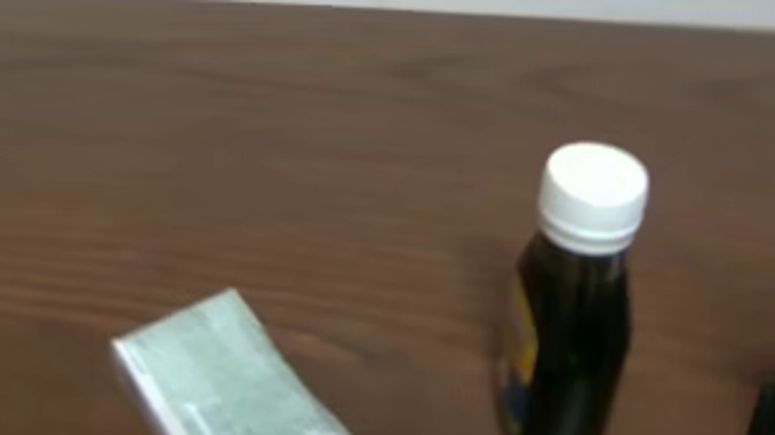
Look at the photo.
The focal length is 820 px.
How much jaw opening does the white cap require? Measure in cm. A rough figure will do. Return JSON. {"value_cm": 3}
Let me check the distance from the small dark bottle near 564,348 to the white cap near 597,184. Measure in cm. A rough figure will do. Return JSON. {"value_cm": 5}
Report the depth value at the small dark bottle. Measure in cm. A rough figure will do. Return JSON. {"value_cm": 25}
